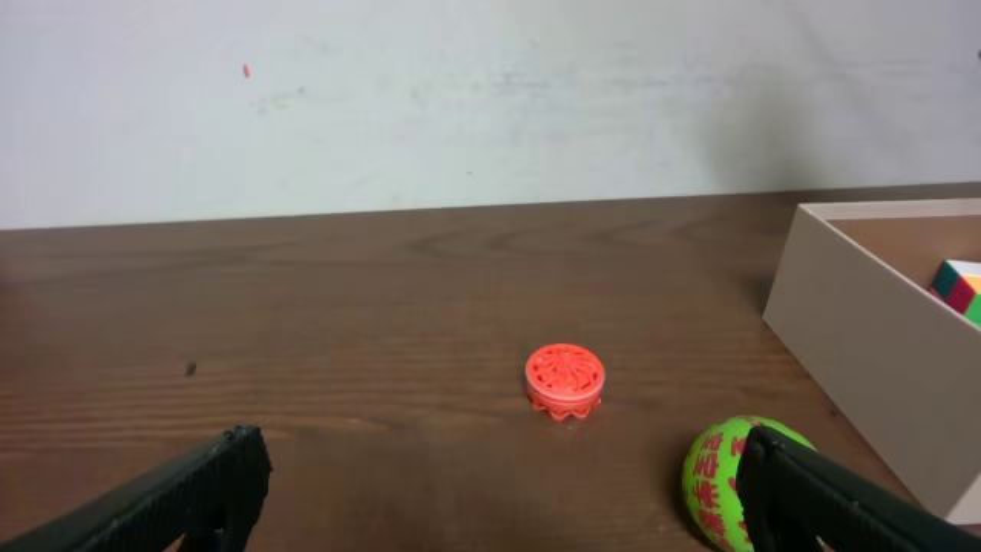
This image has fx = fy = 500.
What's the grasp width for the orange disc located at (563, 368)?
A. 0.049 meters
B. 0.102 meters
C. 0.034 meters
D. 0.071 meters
A. 0.049 meters
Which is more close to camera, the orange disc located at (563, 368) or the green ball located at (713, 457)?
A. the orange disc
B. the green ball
B. the green ball
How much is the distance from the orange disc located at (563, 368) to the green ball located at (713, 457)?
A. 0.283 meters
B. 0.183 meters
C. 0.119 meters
C. 0.119 meters
